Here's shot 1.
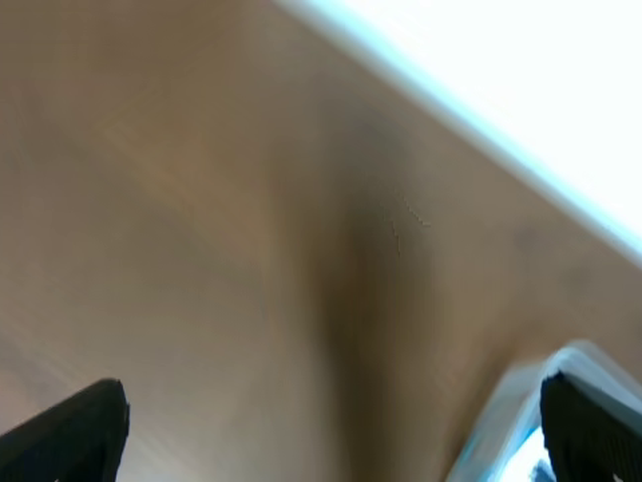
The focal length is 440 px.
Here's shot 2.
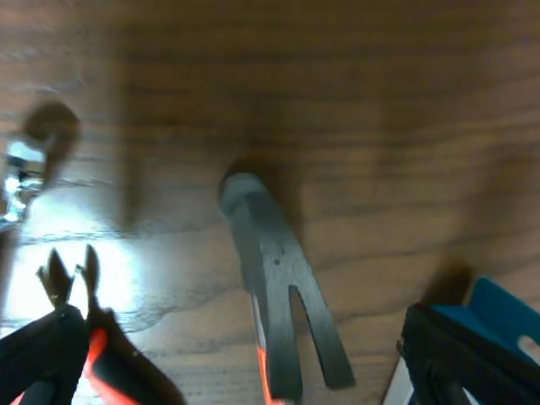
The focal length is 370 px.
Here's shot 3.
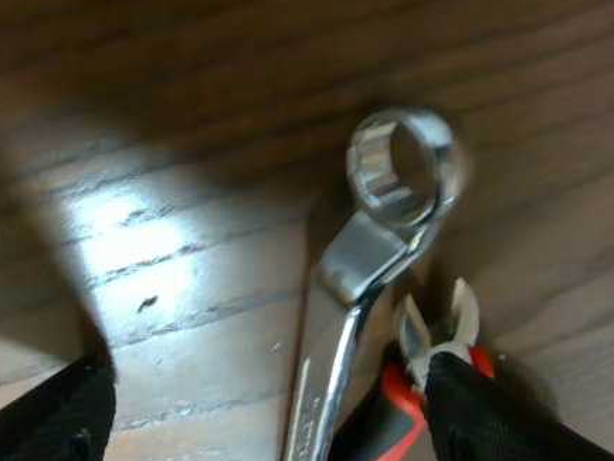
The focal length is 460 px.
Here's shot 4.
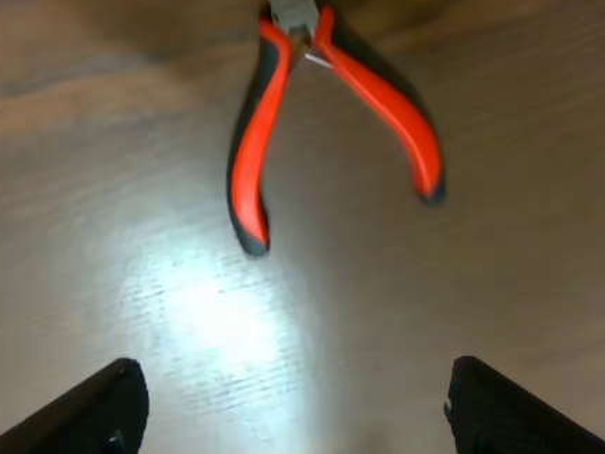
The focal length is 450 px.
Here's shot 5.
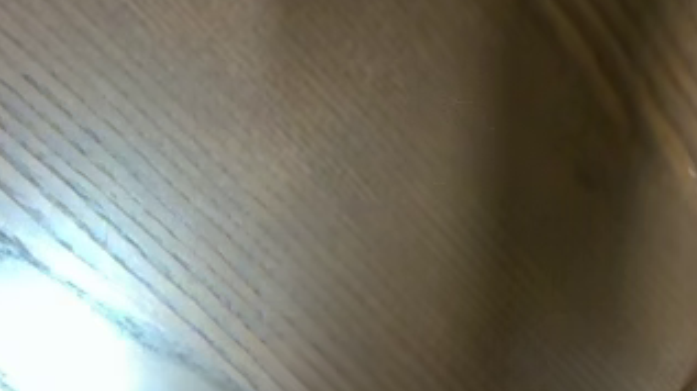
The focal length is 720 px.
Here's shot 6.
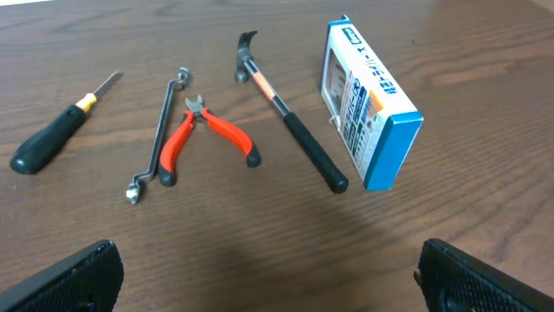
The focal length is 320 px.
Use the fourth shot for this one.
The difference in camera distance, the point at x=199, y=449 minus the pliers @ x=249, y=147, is 2.6 inches.
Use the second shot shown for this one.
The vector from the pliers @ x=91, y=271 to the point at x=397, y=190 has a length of 4.2 inches.
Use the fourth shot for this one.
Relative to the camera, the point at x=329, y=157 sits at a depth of 6.7 inches.
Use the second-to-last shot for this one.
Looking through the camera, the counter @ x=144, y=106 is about 10.1 inches away.
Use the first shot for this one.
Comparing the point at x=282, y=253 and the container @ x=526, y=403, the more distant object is the point at x=282, y=253.
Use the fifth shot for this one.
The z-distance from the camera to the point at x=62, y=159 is 10.1 inches.
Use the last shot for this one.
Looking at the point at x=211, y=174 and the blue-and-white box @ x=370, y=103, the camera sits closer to the blue-and-white box @ x=370, y=103.
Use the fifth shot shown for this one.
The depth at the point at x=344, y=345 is 11.3 inches.
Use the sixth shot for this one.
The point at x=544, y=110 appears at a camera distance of 12.8 inches.
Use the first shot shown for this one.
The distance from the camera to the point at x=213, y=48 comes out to 22.2 inches.
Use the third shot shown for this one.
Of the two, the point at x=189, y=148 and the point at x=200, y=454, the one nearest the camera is the point at x=189, y=148.
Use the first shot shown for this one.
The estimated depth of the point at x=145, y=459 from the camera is 14.6 inches.
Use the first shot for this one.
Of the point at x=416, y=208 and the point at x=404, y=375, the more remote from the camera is the point at x=416, y=208.
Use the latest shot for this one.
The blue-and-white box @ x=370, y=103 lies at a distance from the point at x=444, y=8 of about 14.0 inches.
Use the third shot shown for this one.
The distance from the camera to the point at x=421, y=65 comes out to 3.0 inches.
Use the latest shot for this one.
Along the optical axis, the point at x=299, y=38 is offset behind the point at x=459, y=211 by 6.3 inches.
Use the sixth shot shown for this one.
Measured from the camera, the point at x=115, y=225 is 9.0 inches away.
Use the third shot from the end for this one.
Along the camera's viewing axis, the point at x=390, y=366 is 8.5 inches out.
